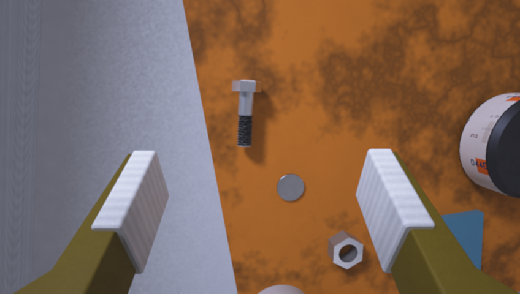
left or right of the jaws: the nut seen at <350, 254>
Answer:
right
Figure out the distance from the fingertips to the can seen at <493, 144>. (Unit: centimeters) Leave out the unit.
Answer:
21.6
Would you say the bolt seen at <245, 109> is less than 20cm from the gripper's fingertips? True or false?
Answer:
true
Say whether the coin seen at <290, 187> is left of the gripper. True or false?
Answer:
false
Do you need to move left to be aligned with pixel <320, 277>? True or false?
Answer:
false
